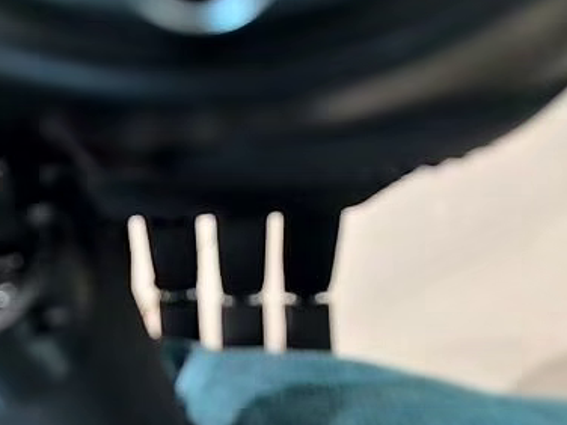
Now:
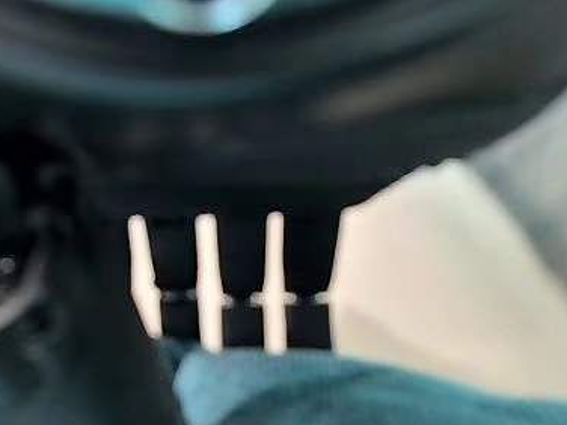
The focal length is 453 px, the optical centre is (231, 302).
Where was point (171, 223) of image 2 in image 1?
on the gripper
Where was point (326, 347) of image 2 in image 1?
on the gripper
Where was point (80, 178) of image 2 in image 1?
on the gripper
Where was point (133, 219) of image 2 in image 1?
on the gripper
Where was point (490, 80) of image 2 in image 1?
on the gripper
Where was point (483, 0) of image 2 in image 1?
on the gripper
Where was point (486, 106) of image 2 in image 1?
on the gripper
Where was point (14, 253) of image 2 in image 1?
on the gripper
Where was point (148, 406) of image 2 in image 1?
on the gripper
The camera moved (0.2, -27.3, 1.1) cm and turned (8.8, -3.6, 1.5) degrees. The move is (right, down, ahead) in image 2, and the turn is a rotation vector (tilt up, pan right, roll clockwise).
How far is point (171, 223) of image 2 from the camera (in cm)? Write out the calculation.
Match in image 1: it moves with the camera, so can't triangulate
Depth ≈ 10.9 cm
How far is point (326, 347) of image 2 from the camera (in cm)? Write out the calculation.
Match in image 1: it moves with the camera, so can't triangulate
Depth ≈ 13.2 cm
